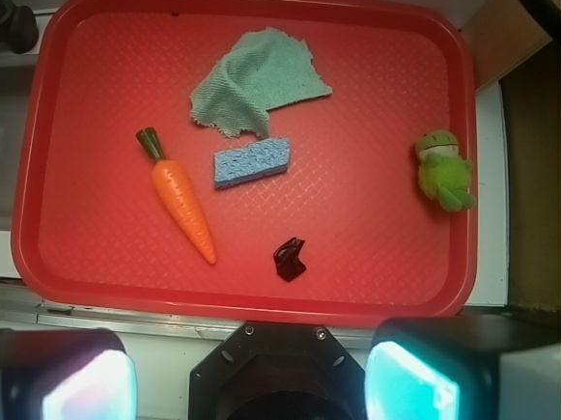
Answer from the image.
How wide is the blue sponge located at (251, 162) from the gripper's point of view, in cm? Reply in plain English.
The span of the blue sponge located at (251, 162) from edge to edge is 2.9 centimetres.
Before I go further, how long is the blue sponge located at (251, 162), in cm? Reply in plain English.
In the real world, the longest dimension of the blue sponge located at (251, 162) is about 6.6 centimetres.
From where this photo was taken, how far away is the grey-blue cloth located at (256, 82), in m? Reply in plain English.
The range from the camera to the grey-blue cloth located at (256, 82) is 0.293 metres.
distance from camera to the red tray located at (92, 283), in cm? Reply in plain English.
From the lens, the red tray located at (92, 283) is about 28.2 centimetres away.
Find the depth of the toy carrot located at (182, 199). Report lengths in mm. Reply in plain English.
The camera is separated from the toy carrot located at (182, 199) by 273 millimetres.
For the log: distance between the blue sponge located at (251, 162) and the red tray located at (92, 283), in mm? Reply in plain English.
The straight-line distance between the blue sponge located at (251, 162) and the red tray located at (92, 283) is 177 millimetres.
